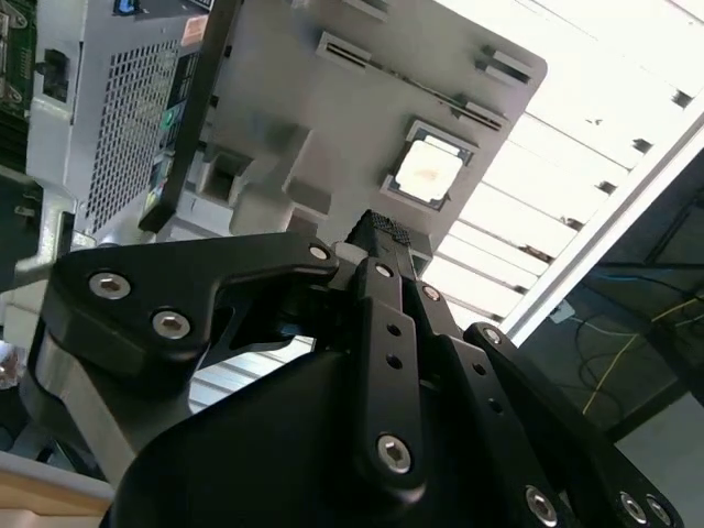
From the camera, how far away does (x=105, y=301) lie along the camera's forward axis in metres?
0.070

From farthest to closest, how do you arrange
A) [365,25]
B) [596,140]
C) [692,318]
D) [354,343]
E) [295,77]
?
[692,318], [596,140], [295,77], [365,25], [354,343]

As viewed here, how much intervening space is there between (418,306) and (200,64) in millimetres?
274

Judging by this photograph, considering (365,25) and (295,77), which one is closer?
(365,25)

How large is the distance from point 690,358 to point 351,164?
1677 millimetres

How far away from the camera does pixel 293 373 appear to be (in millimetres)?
82

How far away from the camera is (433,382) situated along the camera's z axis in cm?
9.9

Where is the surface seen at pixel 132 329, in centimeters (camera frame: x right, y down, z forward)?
(-3.4, 1.1, 6.8)

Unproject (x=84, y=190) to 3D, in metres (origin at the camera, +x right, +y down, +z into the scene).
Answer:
(-0.137, -0.036, 0.222)

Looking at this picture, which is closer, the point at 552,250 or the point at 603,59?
the point at 603,59

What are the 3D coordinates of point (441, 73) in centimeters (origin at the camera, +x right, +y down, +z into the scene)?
(6.7, -13.7, 31.7)

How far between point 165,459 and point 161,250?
44mm

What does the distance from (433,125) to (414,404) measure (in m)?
0.289

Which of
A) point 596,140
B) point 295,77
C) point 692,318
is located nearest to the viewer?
point 295,77

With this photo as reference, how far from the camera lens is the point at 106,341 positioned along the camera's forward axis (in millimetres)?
68

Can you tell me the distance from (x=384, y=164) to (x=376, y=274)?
24.9 cm

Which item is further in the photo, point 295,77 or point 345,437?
point 295,77

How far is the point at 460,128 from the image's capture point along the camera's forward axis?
335 millimetres

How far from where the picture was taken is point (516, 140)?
346 millimetres

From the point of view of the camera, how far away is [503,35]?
0.307 meters

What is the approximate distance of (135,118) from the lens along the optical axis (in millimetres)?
250

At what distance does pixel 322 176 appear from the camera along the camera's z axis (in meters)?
0.363

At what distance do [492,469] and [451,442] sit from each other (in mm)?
11
